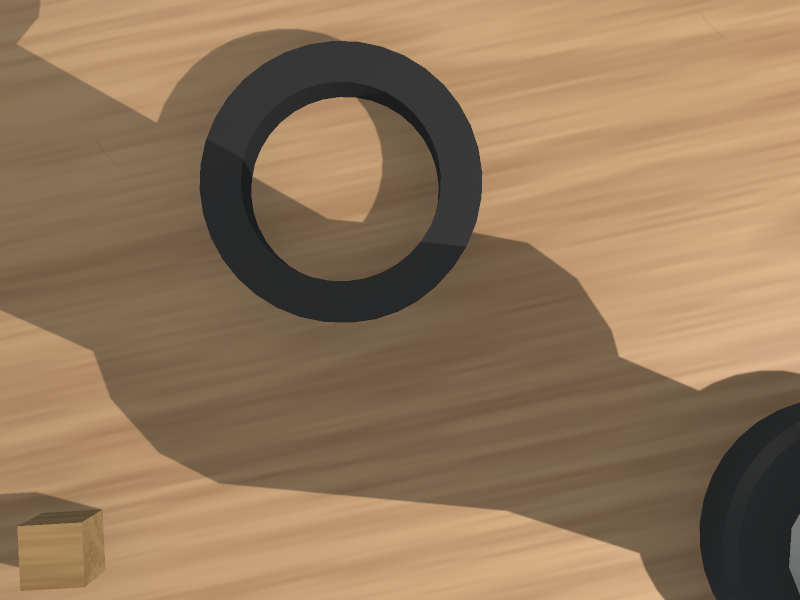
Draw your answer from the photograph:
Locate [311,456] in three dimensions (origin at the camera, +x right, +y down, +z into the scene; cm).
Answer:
(-3.6, 6.3, 37.3)

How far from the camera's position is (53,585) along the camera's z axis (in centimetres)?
34.8

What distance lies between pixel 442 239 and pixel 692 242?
0.344 feet

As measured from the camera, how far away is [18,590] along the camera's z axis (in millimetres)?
373

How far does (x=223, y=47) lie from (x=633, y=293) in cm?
19.4

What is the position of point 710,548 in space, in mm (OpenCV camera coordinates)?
(119, 95, 355)

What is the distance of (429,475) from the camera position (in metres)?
0.37

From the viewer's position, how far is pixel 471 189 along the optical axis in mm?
352

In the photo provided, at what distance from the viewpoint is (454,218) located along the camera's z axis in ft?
1.15

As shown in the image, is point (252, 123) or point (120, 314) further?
point (120, 314)

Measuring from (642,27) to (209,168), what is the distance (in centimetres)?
18.3

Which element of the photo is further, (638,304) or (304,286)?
(638,304)

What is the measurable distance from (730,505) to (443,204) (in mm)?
154

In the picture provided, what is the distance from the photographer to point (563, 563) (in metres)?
0.37

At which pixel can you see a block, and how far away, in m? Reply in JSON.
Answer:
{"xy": [61, 550], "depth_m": 0.349}

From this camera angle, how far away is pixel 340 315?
1.150 ft

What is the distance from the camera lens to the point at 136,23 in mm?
378
